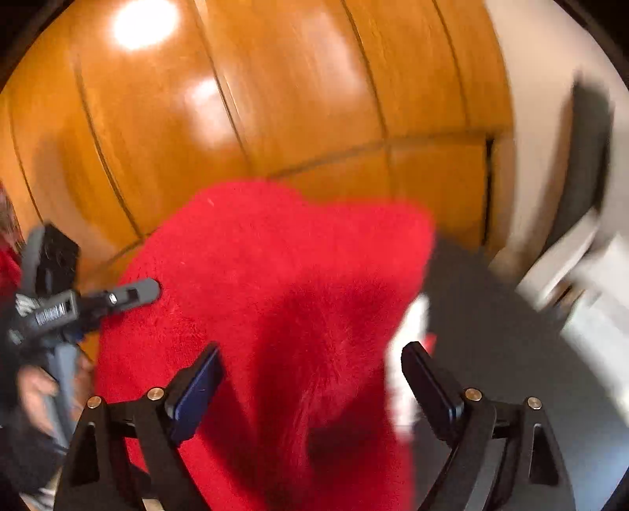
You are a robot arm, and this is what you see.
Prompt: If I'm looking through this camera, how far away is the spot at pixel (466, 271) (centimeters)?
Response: 38.1 cm

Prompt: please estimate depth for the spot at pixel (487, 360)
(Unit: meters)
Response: 0.245 m

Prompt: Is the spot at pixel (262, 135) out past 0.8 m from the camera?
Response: no

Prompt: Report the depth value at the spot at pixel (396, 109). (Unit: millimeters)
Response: 524 mm

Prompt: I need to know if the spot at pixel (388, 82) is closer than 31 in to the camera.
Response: yes

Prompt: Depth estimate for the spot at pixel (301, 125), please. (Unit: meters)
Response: 0.525 m

